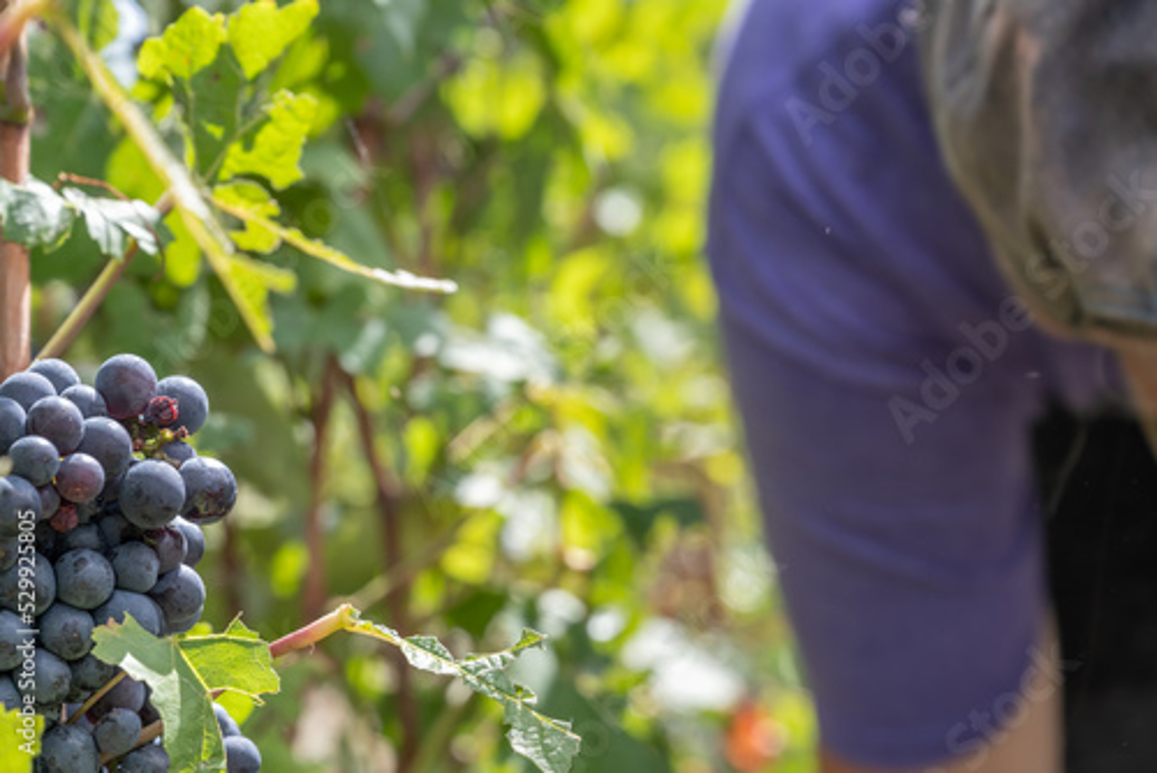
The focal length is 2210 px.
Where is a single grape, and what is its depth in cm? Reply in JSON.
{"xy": [151, 494], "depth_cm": 45.5}
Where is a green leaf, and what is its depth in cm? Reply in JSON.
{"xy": [318, 246], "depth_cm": 52.7}
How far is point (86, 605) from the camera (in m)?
0.453
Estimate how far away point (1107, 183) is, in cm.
61.6
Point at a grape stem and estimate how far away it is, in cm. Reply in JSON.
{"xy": [313, 632], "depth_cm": 48.5}
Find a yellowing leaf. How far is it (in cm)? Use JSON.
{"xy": [274, 142], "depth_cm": 53.4}
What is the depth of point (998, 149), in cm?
65.8
